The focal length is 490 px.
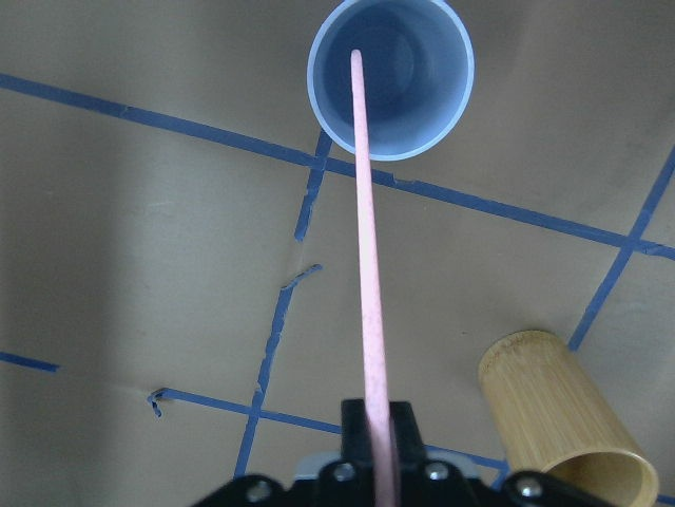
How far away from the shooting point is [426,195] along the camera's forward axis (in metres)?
0.359

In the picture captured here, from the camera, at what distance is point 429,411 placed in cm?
44.0

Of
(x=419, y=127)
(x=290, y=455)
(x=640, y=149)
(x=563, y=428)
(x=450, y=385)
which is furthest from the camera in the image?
(x=290, y=455)

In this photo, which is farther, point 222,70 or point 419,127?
point 222,70

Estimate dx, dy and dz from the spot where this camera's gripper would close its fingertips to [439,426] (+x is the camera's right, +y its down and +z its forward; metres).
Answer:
(0.077, 0.101, 0.287)

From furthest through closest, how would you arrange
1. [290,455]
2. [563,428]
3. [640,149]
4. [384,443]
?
[290,455]
[640,149]
[563,428]
[384,443]

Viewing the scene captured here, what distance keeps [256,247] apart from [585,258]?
0.838ft

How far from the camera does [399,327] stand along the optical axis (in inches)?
15.97

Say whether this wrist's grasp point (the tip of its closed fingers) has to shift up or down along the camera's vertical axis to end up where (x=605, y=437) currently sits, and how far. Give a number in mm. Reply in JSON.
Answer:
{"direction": "down", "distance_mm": 54}

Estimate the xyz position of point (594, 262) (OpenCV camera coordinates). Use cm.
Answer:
(19.5, 0.9, 37.9)

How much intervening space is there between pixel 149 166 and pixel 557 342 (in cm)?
34.5

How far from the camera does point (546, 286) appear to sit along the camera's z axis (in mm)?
388

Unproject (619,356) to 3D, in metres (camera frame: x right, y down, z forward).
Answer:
(0.235, 0.090, 0.414)

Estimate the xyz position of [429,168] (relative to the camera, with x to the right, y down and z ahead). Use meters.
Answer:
(0.062, -0.059, 0.352)

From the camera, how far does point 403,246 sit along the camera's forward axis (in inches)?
14.81

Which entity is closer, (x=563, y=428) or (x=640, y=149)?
(x=563, y=428)

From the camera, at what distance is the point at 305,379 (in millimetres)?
428

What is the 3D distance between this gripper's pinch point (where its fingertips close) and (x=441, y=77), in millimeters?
195

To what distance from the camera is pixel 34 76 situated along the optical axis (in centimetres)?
33.2

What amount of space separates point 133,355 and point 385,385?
33.5cm

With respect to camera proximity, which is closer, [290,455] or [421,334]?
[421,334]

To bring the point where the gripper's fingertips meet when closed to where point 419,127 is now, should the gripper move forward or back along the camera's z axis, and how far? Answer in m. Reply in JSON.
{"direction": "forward", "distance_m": 0.109}

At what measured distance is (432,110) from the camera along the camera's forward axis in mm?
270

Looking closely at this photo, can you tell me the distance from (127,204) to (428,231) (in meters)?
0.229

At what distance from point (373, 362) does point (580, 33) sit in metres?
0.276

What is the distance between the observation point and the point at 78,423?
0.454 m

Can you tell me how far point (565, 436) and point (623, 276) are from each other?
0.149 meters
